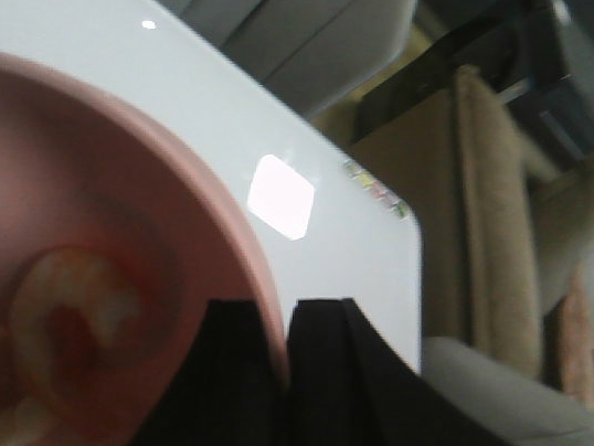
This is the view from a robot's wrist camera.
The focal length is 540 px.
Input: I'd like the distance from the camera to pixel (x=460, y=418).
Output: 8 centimeters
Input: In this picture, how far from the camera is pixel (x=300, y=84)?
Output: 111 centimeters
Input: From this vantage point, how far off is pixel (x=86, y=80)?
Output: 51 centimeters
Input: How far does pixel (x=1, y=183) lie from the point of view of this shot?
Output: 14 centimeters
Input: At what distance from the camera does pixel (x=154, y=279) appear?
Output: 15 centimeters
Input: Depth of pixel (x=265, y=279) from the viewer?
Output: 10 centimeters
